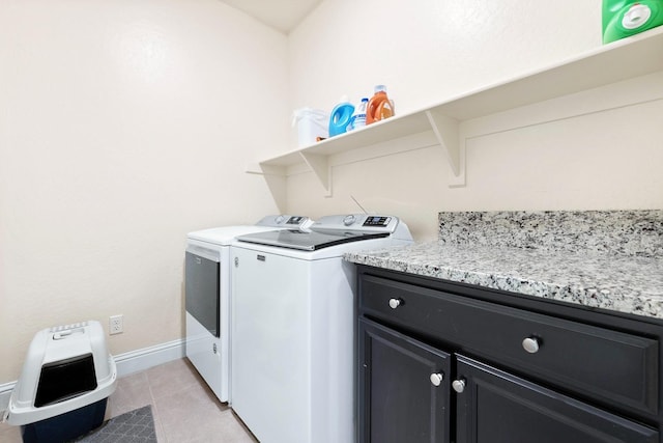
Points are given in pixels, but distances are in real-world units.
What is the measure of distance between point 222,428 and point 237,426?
0.07m

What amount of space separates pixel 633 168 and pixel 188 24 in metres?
2.62

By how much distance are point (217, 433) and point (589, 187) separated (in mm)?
1886

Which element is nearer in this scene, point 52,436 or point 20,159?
point 52,436

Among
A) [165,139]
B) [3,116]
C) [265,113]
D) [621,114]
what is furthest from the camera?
[265,113]

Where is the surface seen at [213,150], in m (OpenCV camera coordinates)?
(-0.88, -0.53, 2.20)

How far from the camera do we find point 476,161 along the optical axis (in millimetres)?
1355

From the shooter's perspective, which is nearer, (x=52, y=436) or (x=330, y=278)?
(x=330, y=278)

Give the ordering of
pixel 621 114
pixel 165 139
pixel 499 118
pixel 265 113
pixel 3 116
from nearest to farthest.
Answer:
pixel 621 114, pixel 499 118, pixel 3 116, pixel 165 139, pixel 265 113

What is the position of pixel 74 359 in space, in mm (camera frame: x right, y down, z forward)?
(-1181, 632, 1350)

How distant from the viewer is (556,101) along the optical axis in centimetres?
112

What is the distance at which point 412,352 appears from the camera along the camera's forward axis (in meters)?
0.91

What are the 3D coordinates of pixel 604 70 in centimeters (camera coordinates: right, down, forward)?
(85, -47, 92)

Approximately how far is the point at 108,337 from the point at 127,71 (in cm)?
167

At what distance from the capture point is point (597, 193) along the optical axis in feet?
3.41

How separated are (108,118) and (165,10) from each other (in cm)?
86

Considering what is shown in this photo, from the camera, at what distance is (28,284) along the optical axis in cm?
159

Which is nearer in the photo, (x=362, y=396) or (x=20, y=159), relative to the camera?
(x=362, y=396)

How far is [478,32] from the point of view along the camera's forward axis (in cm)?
134

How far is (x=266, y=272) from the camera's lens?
122 centimetres

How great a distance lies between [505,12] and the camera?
4.08 ft

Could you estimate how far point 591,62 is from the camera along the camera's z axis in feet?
2.87

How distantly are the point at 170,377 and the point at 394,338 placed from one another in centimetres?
163
